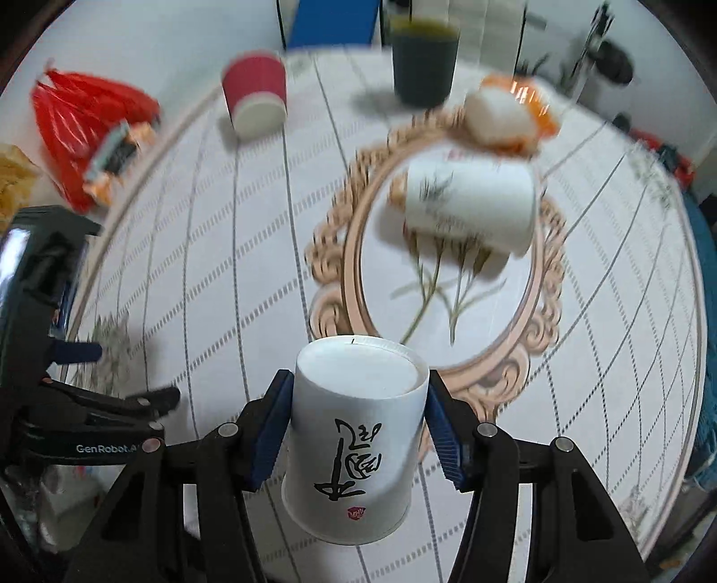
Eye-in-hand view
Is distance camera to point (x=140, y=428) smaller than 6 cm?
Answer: no
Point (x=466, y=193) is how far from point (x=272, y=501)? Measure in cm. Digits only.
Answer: 27.0
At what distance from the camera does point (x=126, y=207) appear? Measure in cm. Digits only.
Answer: 30.9
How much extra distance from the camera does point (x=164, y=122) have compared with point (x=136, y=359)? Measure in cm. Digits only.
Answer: 19.9
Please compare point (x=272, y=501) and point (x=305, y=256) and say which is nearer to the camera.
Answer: point (x=272, y=501)
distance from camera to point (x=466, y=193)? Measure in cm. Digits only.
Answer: 17.5
